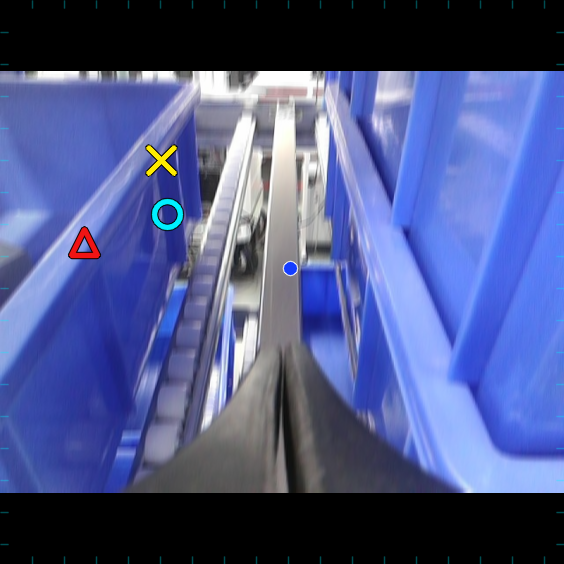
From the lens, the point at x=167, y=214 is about 16.6 inches away.
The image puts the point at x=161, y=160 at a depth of 13.3 inches.
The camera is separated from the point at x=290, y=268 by 18.0 inches.
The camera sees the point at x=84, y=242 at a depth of 8.5 inches.
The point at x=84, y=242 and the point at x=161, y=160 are 5.5 inches apart.
